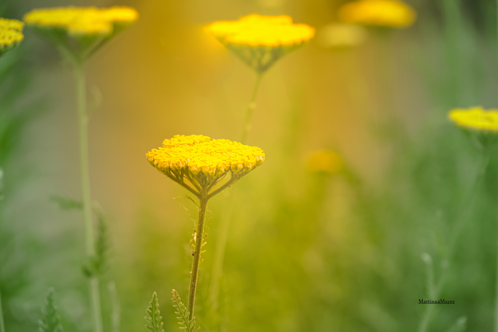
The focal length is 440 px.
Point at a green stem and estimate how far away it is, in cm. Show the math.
Position in the image: (196, 253)
Endpoints: (190, 318), (204, 192)
Span in pixels = √((204 - 190)² + (318 - 192)²) = 127 px
Physical span ≈ 7.3 cm
Distance from the camera = focal length · physical span / span in pixels = 440 · 7.3 / 127 = 25.3 cm
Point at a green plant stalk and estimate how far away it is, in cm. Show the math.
Position in the image: (231, 200)
Endpoints: (213, 307), (259, 73)
Span in pixels = √((259 - 213)² + (307 - 73)²) = 238 px
Physical span ≈ 20.9 cm
Distance from the camera = focal length · physical span / span in pixels = 440 · 20.9 / 238 = 38.6 cm
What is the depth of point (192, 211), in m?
0.265
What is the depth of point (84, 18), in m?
0.347
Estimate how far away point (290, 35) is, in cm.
33.6
